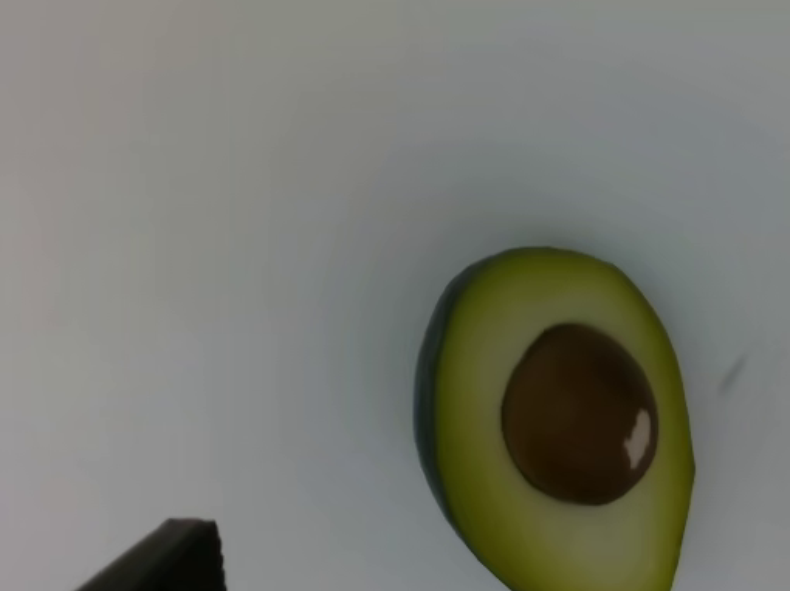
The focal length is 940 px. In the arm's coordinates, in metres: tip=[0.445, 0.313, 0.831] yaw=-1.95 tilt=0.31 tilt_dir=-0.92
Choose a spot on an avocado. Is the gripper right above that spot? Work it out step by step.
Avocado: at (558, 432)
Spot straight below the gripper: (463, 413)
Offset right in the image ≈ 0.020 m
Offset up in the image ≈ -0.005 m
Image right, in the arm's axes = (cos(yaw), sin(yaw)) = (cos(-1.95), sin(-1.95)) = (-0.370, -0.929)
Image up, in the arm's axes = (-sin(yaw), cos(yaw)) = (0.929, -0.370)
Move = offset right × image right + offset up × image up = 0.020 × (-0.370, -0.929) + (-0.005) × (0.929, -0.370) = (-0.012, -0.017) m
New position = tip + move = (0.445, 0.313) + (-0.012, -0.017) = (0.433, 0.296) m
Distance to move = √((-0.012)² + (-0.017)²) = 0.021 m
Lined up (within 0.02 m)? 0.021 ≥ 0.02, so no
